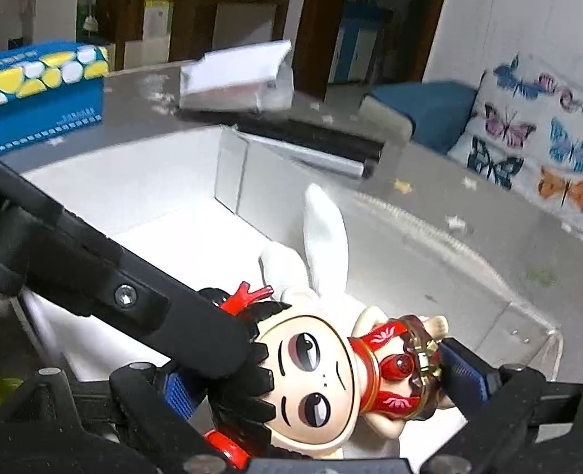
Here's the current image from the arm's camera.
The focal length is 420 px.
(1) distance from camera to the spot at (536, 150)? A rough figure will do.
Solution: Approximately 128 cm.
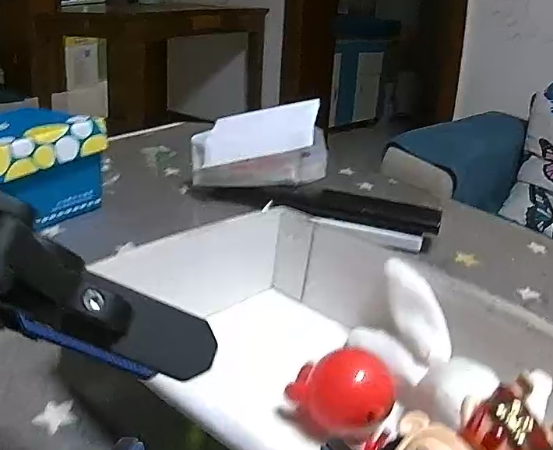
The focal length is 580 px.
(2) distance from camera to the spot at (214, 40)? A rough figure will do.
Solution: Approximately 283 cm.
